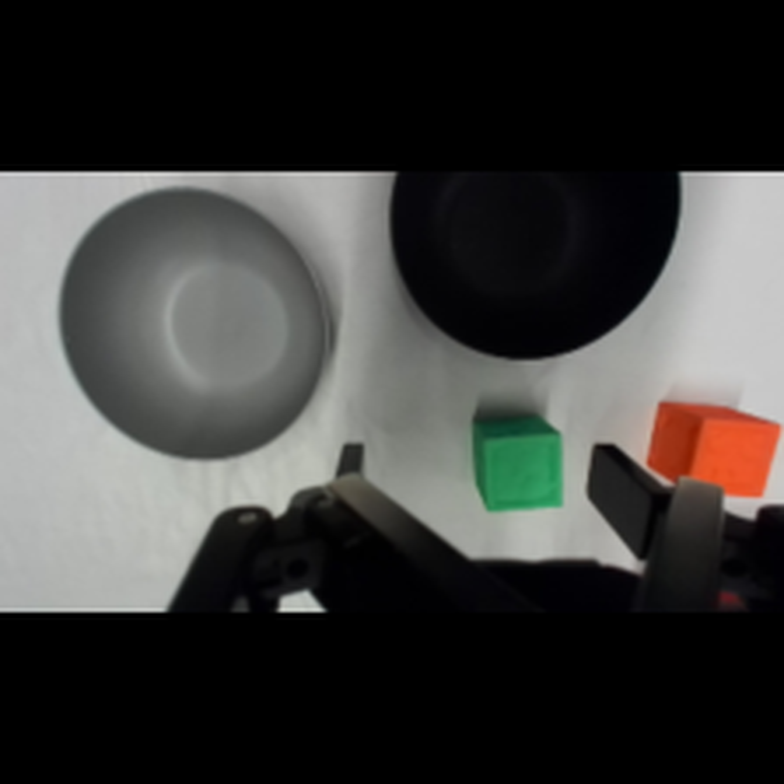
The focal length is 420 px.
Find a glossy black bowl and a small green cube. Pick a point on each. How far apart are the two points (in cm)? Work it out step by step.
Glossy black bowl: pixel (533, 260), depth ~ 31.6 cm
Small green cube: pixel (519, 460), depth ~ 29.8 cm
Difference across the image ~ 14.8 cm
Depth difference = 31.6 - 29.8 = 1.8 cm
Distance = sqrt(difference across the image**2 + depth difference**2) = sqrt(14.8**2 + 1.8**2) = 14.9 cm
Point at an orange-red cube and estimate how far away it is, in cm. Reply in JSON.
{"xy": [715, 446], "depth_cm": 28.8}
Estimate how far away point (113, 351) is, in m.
0.302
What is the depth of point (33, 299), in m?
0.329
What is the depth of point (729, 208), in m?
0.309
